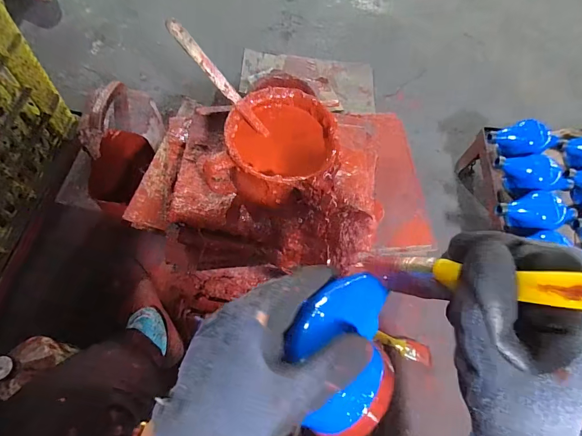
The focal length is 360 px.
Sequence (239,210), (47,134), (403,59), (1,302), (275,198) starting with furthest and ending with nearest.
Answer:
(403,59) > (47,134) > (1,302) > (239,210) > (275,198)

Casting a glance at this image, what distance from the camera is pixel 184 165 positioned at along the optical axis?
53.4cm

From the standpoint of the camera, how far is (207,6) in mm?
1265

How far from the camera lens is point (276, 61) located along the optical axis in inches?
46.42

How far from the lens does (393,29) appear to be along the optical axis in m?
1.327

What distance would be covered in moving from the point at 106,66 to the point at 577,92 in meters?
1.653

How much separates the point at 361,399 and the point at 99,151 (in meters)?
0.764

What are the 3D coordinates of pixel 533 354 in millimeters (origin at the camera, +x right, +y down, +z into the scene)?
(116, 65, 171)

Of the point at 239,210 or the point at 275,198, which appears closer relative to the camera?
the point at 275,198

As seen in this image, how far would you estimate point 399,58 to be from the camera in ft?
4.275

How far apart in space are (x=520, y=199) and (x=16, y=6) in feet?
5.970

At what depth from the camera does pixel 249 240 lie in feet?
1.620

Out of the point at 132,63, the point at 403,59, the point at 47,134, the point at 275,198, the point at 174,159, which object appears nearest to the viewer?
the point at 275,198

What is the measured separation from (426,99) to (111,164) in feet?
3.688

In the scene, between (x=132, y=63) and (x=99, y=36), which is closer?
(x=132, y=63)

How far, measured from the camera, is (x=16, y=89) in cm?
65.5

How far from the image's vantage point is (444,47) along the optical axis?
50.92 inches

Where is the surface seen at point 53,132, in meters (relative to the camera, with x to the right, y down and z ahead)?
(-0.527, -0.190, 0.790)

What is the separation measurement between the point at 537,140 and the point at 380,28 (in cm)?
77.3

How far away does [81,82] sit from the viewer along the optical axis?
1.103 meters

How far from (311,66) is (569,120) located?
0.868m

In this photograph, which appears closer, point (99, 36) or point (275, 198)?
point (275, 198)

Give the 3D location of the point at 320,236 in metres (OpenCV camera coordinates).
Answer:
(0.038, 0.024, 0.467)
